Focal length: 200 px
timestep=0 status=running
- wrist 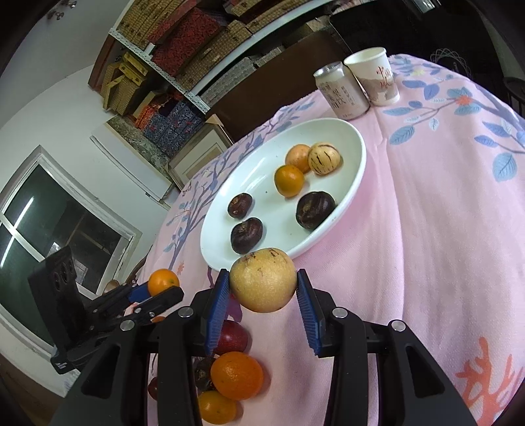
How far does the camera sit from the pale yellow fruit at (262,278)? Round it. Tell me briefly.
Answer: 10 centimetres.
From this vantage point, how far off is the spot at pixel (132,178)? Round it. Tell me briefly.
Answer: The depth is 127 centimetres.
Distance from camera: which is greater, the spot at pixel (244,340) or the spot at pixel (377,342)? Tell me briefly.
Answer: Looks like the spot at pixel (244,340).
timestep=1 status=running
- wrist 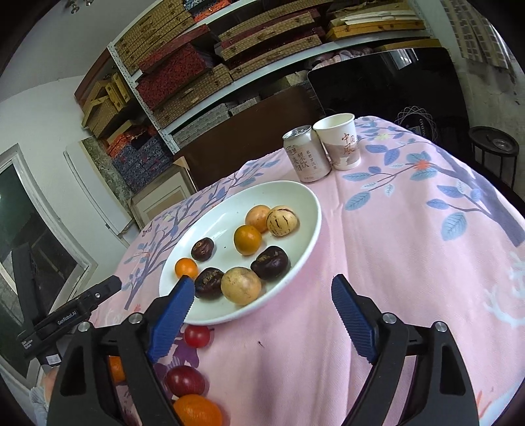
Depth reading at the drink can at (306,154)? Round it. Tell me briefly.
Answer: About 31 centimetres from the camera.
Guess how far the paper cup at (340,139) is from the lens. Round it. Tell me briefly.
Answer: About 28 centimetres from the camera.
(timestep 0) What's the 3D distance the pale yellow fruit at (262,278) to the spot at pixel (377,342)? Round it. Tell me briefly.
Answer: Straight line: 7 centimetres.
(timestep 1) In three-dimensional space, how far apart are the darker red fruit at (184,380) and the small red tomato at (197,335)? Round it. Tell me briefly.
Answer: Just about 6 centimetres.
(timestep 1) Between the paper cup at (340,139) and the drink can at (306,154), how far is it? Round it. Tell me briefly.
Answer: About 6 centimetres.
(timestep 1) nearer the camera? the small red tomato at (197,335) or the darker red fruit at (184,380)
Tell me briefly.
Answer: Pretty sure it's the darker red fruit.
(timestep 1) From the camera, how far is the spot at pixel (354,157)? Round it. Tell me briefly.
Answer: Somewhere near 30 centimetres.
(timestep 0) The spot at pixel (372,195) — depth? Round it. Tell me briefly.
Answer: Looks like 17 centimetres.
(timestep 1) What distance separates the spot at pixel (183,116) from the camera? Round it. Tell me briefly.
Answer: Its depth is about 102 centimetres.
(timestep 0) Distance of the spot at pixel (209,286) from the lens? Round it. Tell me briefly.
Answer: Depth: 27 centimetres.
